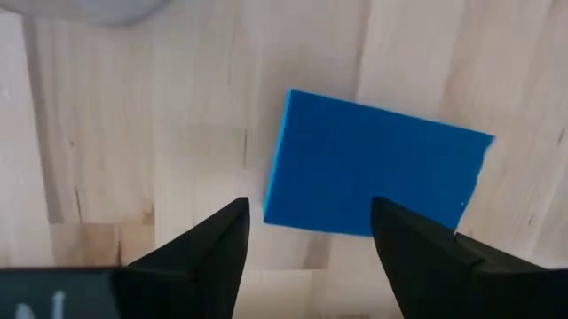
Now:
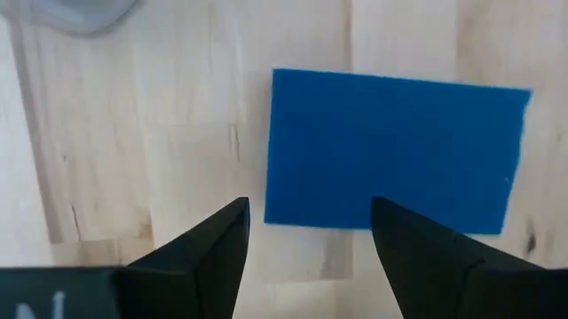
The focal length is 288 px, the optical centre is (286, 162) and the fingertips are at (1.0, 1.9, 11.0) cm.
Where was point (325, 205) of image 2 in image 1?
[318, 211]
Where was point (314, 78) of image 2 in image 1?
[325, 102]
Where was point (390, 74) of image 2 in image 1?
[388, 108]
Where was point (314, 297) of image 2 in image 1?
[294, 283]
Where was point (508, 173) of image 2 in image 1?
[464, 197]
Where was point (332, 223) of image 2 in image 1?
[323, 226]
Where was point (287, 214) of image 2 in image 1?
[285, 216]
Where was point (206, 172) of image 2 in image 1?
[213, 170]
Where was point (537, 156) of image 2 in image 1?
[486, 187]
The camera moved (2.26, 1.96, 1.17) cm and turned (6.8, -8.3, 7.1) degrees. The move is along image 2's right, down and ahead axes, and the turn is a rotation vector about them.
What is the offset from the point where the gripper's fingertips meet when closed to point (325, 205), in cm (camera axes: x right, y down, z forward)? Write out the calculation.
Same point in image 1: (318, 211)
Lens distortion: small
With the camera's turn undone = (318, 211) rotated by (-6.8, 8.3, -7.1) degrees = (371, 242)
Parallax in x = 371 - 325 = 46 px
Pixels from centre = 371 - 286 = 85 px
Depth = (focal length · move right - pixels from centre · move ahead) / parallax = (288 · 2.26 - 85 · 1.17) / 46 = (650.88 - 99.45) / 46 = 551.43 / 46 = 12.0 cm
Right of the camera = (x - centre x) · depth / focal length = (325 - 286) · 12.0 / 288 = 1.6 cm
Down from the camera = (y - centre y) · depth / focal length = (205 - 162) · 12.0 / 288 = 1.8 cm
From the fingertips = (right, down, depth) - fingertips = (1.6, 1.8, 12.0) - (1.0, 1.9, 11.0) = (0.6, -0.1, 1.0) cm
Between the fingers? maybe
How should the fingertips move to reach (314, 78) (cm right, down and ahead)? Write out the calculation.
Same point in image 1: (325, 102)
Lens distortion: small
With the camera's turn undone = (325, 102) rotated by (-6.8, 8.3, -7.1) degrees = (362, 129)
Parallax in y = 129 - 78 = 51 px
Pixels from centre = 129 - 162 = -33 px
Depth = (focal length · move down - pixels from centre · move ahead) / parallax = (288 · 1.96 - (-33) · 1.17) / 51 = (564.48 - (-38.61)) / 51 = 603.09 / 51 = 11.8 cm
Right of the camera = (x - centre x) · depth / focal length = (314 - 286) · 11.8 / 288 = 1.1 cm
Down from the camera = (y - centre y) · depth / focal length = (78 - 162) · 11.8 / 288 = -3.4 cm
From the fingertips = (right, down, depth) - fingertips = (1.1, -3.4, 11.8) - (1.0, 1.9, 11.0) = (0.1, -5.3, 0.8) cm
Between the fingers? no
